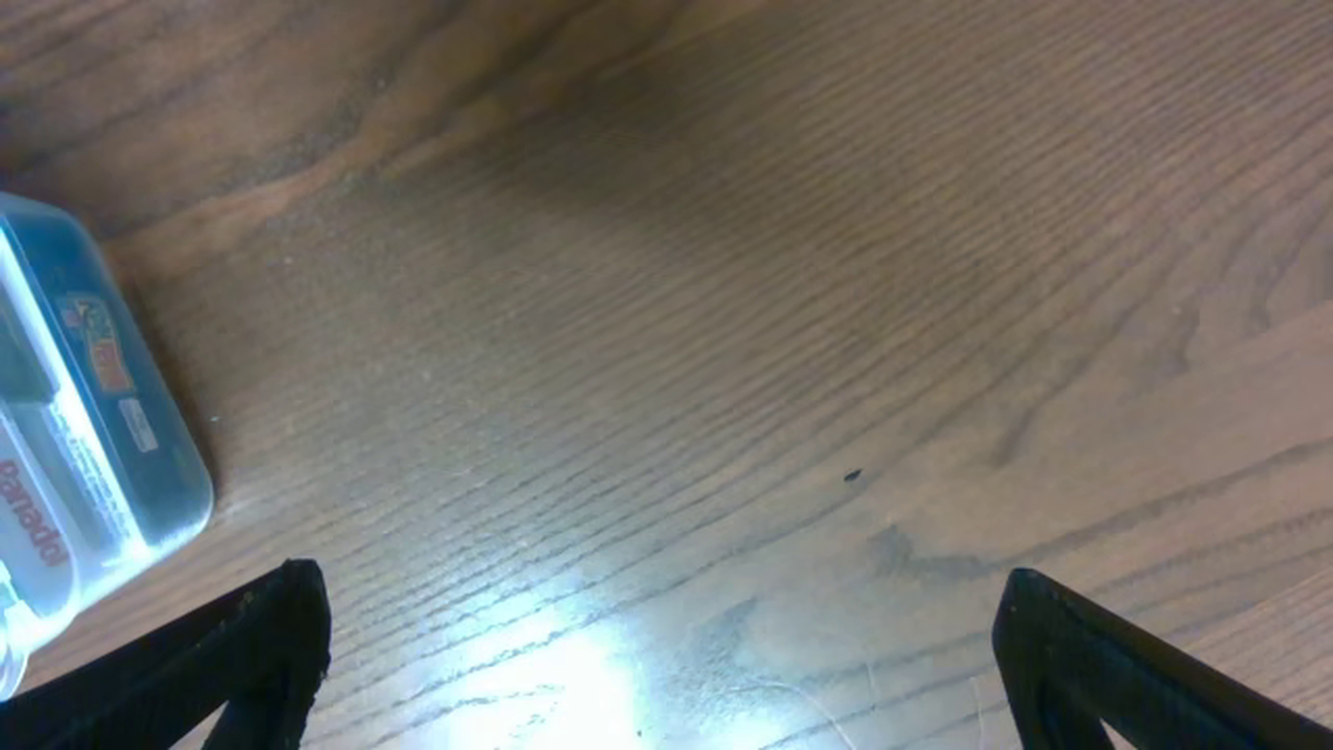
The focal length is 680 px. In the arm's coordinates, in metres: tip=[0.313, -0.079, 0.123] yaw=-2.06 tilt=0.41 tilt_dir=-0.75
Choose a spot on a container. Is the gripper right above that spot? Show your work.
Container: pixel (105, 476)
Spot straight below the gripper: (619, 463)
Error right in the picture ≈ -0.141 m
Error up in the picture ≈ 0.004 m
Picture right, in the arm's axes = (cos(yaw), sin(yaw)) = (cos(-2.06), sin(-2.06)) = (-0.470, -0.883)
Picture up, in the arm's axes = (-sin(yaw), cos(yaw)) = (0.883, -0.470)
Move = error right × picture right + error up × picture up = -0.141 × (-0.470, -0.883) + 0.004 × (0.883, -0.470) = (0.070, 0.123) m
Target = tip + move = (0.313, -0.079) + (0.070, 0.123) = (0.383, 0.044) m
Distance to move = √(0.070² + 0.123²) = 0.142 m
Lined up (within 0.02 m)? 0.142 ≥ 0.02, so no
